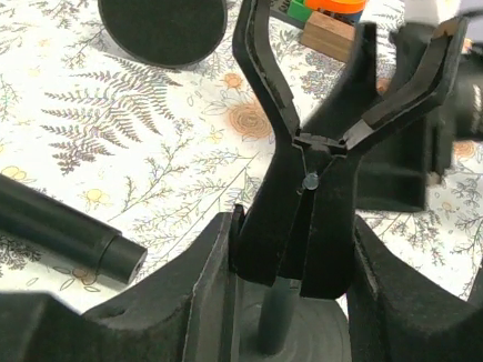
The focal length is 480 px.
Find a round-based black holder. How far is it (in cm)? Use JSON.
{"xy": [162, 0], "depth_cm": 40.9}
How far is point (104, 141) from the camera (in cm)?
37.5
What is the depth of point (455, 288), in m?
0.376
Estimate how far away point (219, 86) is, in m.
0.458
